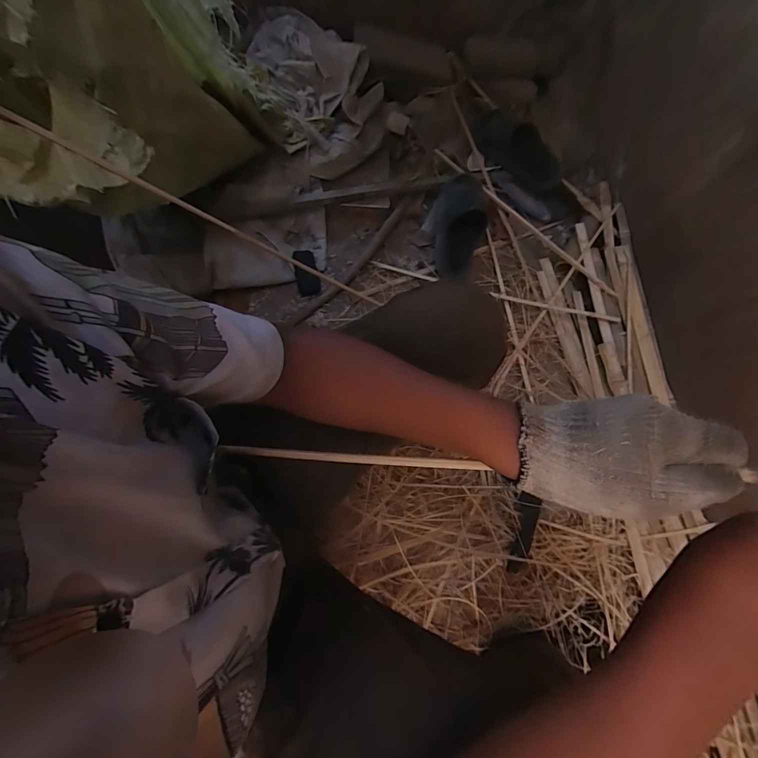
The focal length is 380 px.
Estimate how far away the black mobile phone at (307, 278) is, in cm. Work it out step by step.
Opposite edges: (301, 250), (311, 296)
Physical size across the view ≈ 11.3 cm
Size in pixels = √((311 - 301)² + (296 - 250)²) = 47 px
Depth = focal length · physical size / size in pixels = 380 · 11.3 / 47 = 91.4 cm
